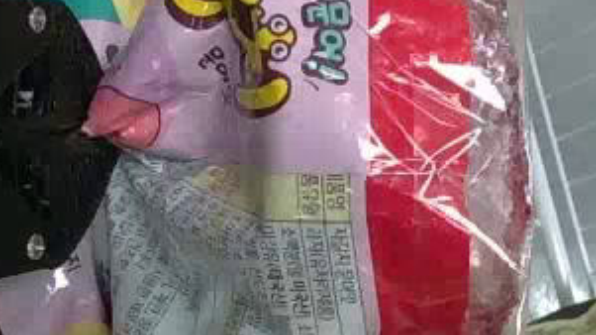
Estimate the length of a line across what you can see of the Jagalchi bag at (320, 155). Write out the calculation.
Actual span ~ 8.4 cm
Opposite edges: (117, 167), (523, 145)
Span in the image = sqrt((523 - 117)**2 + (167 - 145)**2) = 407 px
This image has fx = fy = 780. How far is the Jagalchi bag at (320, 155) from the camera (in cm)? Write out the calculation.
Depth = focal length * actual span / span in the image = 780 * 8.4 / 407 = 16.1 cm
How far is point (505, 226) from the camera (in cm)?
14.0
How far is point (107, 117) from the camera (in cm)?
15.5
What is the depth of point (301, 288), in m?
0.14
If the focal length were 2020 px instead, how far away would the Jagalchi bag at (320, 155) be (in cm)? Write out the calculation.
Depth = focal length * actual span / span in the image = 2020 * 8.4 / 407 = 41.7 cm
